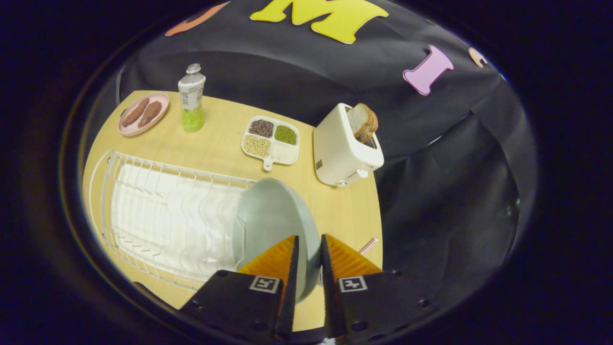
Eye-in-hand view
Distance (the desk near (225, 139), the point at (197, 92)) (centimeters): 17.7
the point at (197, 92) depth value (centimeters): 20.5
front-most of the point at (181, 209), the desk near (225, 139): point at (181, 209)
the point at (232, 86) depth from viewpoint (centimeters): 39.3
